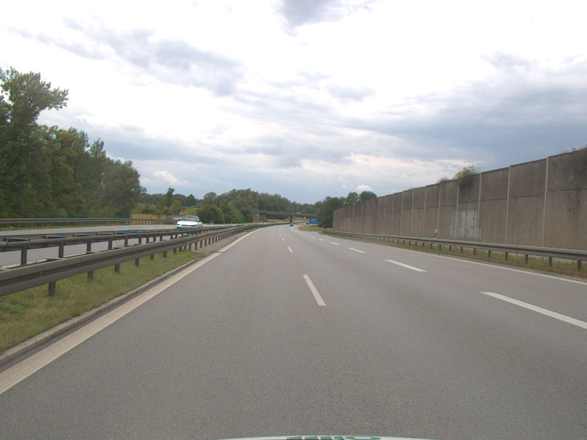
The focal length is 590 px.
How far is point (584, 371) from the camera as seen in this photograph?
6.28m

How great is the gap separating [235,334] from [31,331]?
2.54m

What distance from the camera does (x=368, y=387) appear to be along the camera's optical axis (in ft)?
18.4

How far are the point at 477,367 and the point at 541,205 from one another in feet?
68.4

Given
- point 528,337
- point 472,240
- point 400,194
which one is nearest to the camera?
point 528,337

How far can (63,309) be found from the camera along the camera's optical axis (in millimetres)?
9090

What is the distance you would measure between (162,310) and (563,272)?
603 inches

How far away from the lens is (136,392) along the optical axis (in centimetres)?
532

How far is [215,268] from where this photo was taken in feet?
61.6

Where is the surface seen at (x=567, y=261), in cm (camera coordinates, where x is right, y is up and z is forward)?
(1059, -152, 2277)

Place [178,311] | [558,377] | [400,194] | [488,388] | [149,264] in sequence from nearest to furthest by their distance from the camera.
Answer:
[488,388] → [558,377] → [178,311] → [149,264] → [400,194]

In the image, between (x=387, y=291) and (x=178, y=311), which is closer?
(x=178, y=311)

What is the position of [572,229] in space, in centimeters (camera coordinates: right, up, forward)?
(1065, -35, 2242)

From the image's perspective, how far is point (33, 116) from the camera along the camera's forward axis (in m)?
77.6

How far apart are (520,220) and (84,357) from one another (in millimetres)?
24346

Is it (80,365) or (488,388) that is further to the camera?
(80,365)

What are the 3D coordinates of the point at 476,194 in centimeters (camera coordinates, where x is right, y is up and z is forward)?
(1037, 140, 3347)

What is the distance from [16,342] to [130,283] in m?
5.79

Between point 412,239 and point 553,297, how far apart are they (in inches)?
1111

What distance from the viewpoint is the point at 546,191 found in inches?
979

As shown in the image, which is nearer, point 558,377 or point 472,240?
point 558,377

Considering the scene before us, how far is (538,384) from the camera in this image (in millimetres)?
5759

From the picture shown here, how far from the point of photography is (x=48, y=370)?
20.2 feet
